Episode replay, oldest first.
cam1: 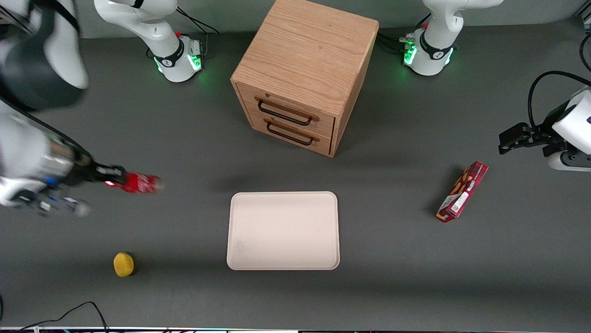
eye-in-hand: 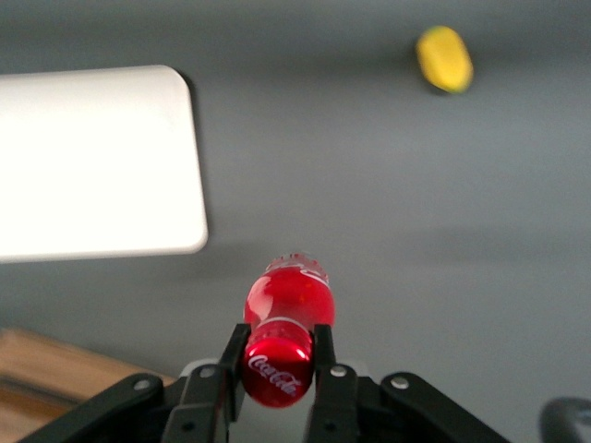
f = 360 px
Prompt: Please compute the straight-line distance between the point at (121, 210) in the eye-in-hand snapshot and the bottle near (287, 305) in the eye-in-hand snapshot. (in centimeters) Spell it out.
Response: Forty-six centimetres

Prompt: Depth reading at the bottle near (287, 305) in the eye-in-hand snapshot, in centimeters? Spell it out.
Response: Sixteen centimetres

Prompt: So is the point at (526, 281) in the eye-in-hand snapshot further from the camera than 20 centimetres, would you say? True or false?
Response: True

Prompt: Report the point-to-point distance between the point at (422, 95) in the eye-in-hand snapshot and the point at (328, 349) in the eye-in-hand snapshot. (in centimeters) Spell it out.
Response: Forty-six centimetres

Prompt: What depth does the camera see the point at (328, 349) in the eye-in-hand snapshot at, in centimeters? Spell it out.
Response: Twelve centimetres

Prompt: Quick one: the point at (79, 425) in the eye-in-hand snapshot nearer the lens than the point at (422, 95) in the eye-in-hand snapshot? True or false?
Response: True

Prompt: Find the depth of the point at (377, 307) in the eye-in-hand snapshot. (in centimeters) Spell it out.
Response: Fifty-six centimetres

